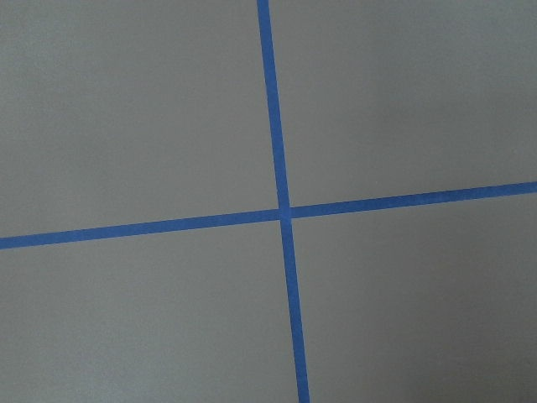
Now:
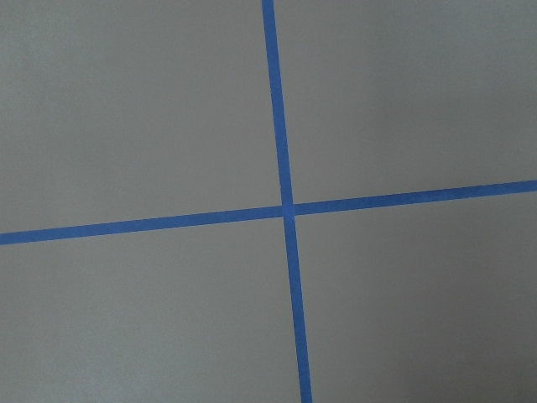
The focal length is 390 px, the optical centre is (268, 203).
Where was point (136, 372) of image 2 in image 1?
[135, 375]
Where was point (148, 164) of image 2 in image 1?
[146, 168]
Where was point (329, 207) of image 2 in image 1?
[325, 210]
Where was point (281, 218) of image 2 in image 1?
[278, 221]
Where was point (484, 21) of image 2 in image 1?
[477, 25]
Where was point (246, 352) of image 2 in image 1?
[244, 354]
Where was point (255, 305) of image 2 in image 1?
[253, 307]
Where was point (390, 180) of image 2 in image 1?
[386, 183]
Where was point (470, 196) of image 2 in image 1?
[465, 198]
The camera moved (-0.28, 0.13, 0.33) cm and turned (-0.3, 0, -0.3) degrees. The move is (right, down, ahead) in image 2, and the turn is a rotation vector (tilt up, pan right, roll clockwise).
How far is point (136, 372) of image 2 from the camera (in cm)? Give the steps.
Same point in image 1: (135, 375)
Lens distortion: small
With the camera's turn undone = (135, 375) rotated by (0.3, 0, 0.3) degrees = (134, 372)
Shift in x = 134 - 136 = -2 px, too small to triangulate
Depth: about 34.7 cm
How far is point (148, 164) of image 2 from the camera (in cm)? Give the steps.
Same point in image 1: (146, 168)
Lens distortion: small
With the camera's turn undone = (146, 168) rotated by (0.3, 0, 0.3) degrees = (146, 165)
Shift in x = 146 - 148 = -2 px, too small to triangulate
Depth: about 33.6 cm
